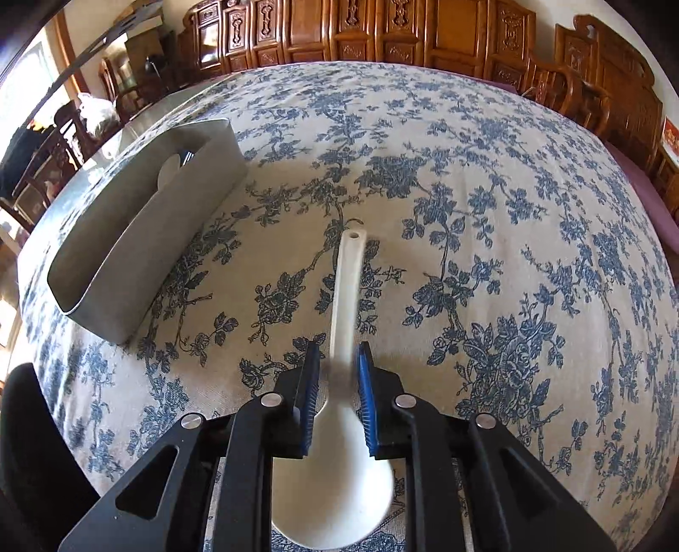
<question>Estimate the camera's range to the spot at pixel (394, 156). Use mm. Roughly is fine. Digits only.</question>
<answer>215</answer>
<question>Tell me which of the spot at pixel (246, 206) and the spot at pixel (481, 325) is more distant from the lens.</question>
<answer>spot at pixel (246, 206)</answer>
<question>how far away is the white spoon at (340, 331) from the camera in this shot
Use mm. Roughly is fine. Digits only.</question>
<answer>128</answer>
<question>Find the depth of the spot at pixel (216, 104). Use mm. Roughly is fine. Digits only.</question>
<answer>377</answer>
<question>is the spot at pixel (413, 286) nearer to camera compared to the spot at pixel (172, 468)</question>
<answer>Nope.</answer>
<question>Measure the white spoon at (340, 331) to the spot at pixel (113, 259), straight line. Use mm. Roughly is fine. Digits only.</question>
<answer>145</answer>
